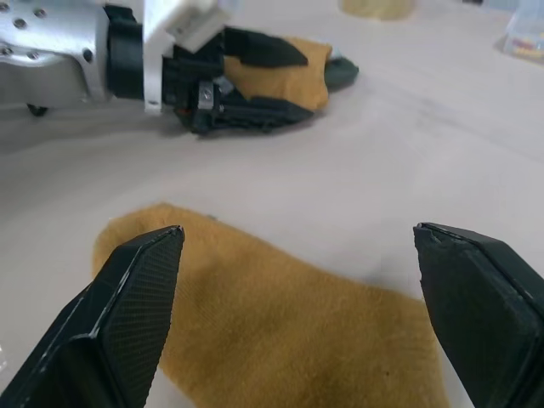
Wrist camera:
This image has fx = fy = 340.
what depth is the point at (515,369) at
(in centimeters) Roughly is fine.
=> approx. 6 cm
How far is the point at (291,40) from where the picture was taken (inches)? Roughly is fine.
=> approx. 11 in
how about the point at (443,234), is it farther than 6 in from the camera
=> no
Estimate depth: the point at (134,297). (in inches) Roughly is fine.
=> approx. 3 in
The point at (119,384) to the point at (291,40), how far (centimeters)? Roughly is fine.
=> approx. 29 cm
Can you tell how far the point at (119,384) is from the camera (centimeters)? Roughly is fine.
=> approx. 6 cm
